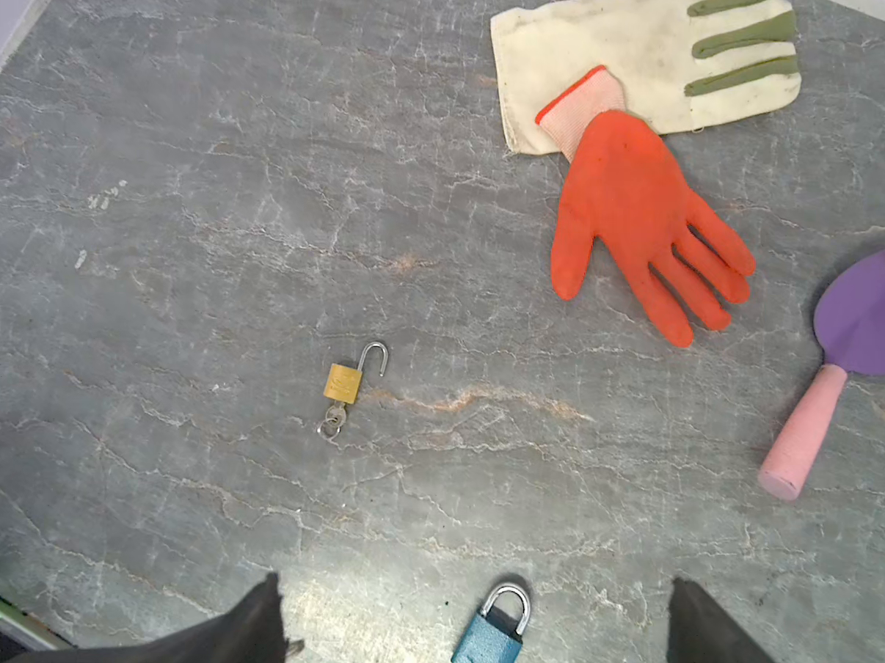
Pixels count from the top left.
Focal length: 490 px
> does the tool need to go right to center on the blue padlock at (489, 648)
Yes.
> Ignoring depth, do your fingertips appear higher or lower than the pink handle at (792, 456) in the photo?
In the photo, the fingertips appear lower than the pink handle at (792, 456).
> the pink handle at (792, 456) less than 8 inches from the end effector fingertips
No.
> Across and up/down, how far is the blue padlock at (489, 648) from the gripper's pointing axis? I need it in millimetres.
The sideways and vertical offset from the gripper's axis to the blue padlock at (489, 648) is 12 millimetres to the right and 242 millimetres down.
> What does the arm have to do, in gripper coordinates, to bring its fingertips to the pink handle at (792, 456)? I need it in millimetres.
In the end effector's own frame, reaching the pink handle at (792, 456) takes a move of 214 millimetres to the right, 132 millimetres down and 194 millimetres forward.
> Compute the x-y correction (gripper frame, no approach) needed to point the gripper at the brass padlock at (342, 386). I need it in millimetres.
Go 96 millimetres to the left and 118 millimetres down.
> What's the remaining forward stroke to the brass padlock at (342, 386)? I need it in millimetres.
Approximately 255 millimetres.
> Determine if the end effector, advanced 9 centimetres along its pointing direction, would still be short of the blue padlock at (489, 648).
Yes.
